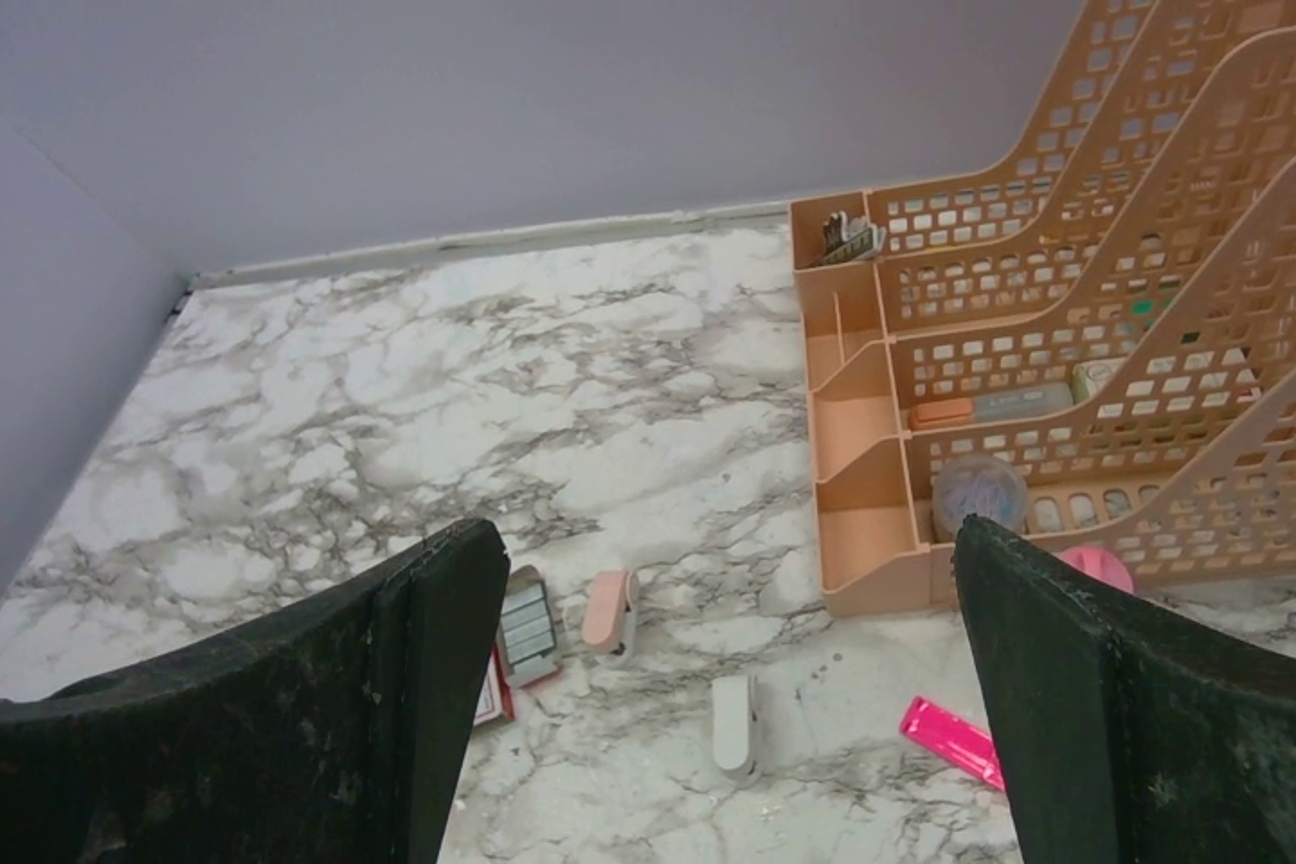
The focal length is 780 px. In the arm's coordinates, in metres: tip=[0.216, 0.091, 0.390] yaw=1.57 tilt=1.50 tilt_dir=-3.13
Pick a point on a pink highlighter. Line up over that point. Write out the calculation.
Pink highlighter: pixel (953, 738)
Where the gripper would land: (874, 847)
Offset right in the image ≈ 0.053 m
Offset up in the image ≈ 0.056 m
Image right, in the arm's axes = (cos(yaw), sin(yaw)) = (cos(1.57), sin(1.57)) = (0.001, 1.000)
Image up, in the arm's axes = (-sin(yaw), cos(yaw)) = (-1.000, 0.001)
Move = offset right × image right + offset up × image up = 0.053 × (0.001, 1.000) + 0.056 × (-1.000, 0.001) = (-0.056, 0.053) m
Goal = tip + move = (0.216, 0.091) + (-0.056, 0.053) = (0.160, 0.144) m
Distance to move = √((-0.056)² + 0.053²) = 0.077 m
Already lined up (within 0.02 m)? 0.077 ≥ 0.02, so no
